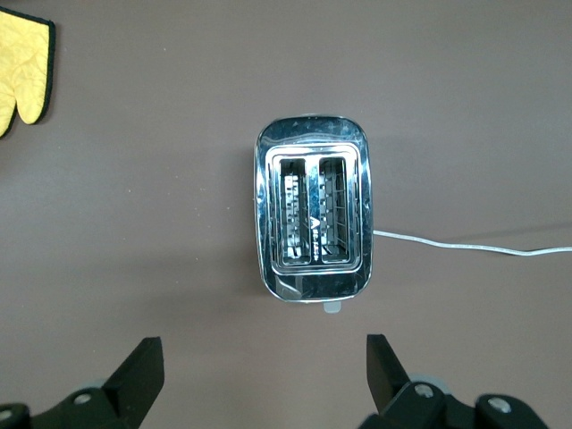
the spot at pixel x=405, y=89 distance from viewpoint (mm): 624
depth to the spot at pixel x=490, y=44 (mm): 622
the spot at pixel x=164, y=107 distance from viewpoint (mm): 619
